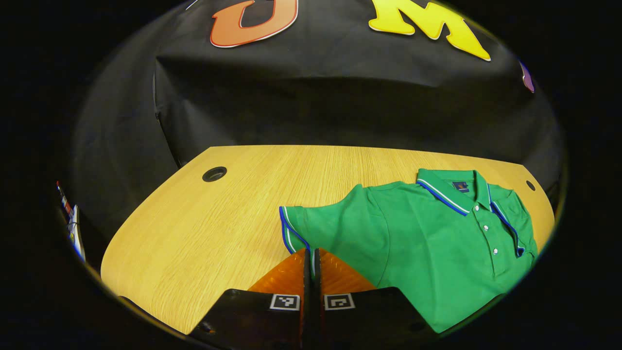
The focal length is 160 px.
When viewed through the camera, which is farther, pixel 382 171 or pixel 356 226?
pixel 382 171

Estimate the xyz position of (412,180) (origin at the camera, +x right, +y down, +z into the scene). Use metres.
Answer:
(0.183, 0.007, 0.236)

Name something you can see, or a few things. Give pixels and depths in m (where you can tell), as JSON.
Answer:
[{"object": "sleeve", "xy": [287, 228], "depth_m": 0.156}, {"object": "bench", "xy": [204, 233], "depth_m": 0.161}, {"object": "small dark blue label", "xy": [460, 184]}, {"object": "shirt", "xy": [428, 253], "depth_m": 0.112}]

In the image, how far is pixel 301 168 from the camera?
274mm

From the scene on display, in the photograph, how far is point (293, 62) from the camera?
252mm

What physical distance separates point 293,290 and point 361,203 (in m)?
0.139

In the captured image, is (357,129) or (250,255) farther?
(357,129)

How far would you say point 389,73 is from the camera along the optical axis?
0.225 m

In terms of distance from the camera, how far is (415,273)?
4.00 inches

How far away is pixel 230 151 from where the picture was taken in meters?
0.352

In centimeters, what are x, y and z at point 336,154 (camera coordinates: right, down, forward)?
(5.2, -5.3, 31.4)

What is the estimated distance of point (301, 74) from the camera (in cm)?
27.0

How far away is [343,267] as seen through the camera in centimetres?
10.0

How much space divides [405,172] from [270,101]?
0.348 m

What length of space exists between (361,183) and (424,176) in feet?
0.391

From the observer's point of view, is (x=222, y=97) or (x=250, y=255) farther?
(x=222, y=97)

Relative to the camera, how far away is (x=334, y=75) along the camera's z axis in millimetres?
260

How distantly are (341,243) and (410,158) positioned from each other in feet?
0.904
